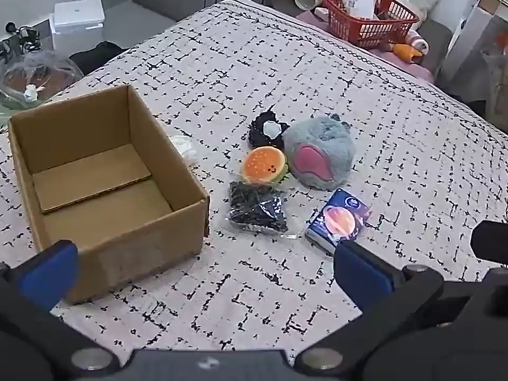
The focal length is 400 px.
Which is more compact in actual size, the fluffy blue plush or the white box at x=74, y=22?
The fluffy blue plush
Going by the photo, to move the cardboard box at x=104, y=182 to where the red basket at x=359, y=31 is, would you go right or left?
Right
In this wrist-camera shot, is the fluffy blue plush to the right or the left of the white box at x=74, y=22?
Right
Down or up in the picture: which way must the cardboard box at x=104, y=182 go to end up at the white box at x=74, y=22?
Up
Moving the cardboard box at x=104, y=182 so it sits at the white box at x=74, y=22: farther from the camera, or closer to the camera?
Farther
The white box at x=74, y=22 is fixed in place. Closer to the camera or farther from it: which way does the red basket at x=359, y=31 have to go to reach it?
Farther
